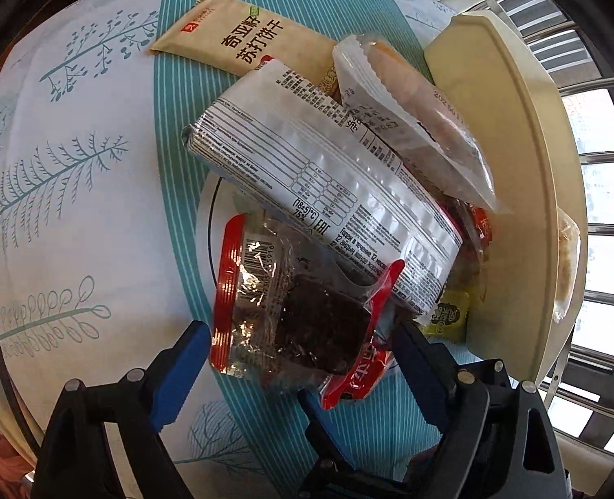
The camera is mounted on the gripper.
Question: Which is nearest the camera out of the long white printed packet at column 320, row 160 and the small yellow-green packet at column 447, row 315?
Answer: the long white printed packet

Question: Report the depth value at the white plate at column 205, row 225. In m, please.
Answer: 0.123 meters

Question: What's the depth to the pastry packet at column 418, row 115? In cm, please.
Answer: 8.3 centimeters

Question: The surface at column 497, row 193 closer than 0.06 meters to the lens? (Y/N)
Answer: N

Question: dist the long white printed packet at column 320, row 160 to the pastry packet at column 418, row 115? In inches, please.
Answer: 1.8 inches

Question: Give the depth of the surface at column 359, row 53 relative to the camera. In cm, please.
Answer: 7.0 centimeters

